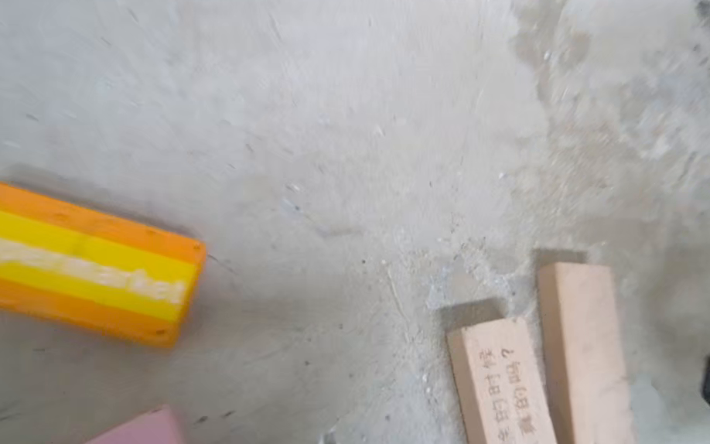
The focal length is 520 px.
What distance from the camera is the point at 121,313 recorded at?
149 millimetres

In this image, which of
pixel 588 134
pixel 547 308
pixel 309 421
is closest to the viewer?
pixel 309 421

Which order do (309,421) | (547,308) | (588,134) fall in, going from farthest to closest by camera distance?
(588,134) > (547,308) > (309,421)

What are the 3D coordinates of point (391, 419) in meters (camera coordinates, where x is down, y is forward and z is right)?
(0.059, 0.168, 0.013)

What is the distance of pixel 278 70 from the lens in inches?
7.77

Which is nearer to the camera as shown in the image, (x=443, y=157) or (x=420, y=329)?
(x=420, y=329)

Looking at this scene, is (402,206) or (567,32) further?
(567,32)

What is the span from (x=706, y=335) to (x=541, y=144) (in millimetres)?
103

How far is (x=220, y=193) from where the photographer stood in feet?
0.588

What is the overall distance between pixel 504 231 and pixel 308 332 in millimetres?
82

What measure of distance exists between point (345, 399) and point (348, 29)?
13.1 centimetres

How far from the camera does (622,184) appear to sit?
21.6cm

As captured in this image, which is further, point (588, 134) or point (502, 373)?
point (588, 134)

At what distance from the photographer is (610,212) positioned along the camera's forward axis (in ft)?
0.688

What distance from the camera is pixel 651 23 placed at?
0.831 feet

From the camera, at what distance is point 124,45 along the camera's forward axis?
0.189 meters

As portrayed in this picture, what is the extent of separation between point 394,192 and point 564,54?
0.370ft

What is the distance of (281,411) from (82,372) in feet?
0.177

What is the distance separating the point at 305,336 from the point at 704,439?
0.160 m

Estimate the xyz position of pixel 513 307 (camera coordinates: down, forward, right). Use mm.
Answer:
(30, 188, 60)

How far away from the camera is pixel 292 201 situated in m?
0.183

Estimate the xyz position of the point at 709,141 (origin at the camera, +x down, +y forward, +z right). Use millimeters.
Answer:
(-38, 236, 178)

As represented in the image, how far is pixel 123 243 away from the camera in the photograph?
6.08 inches
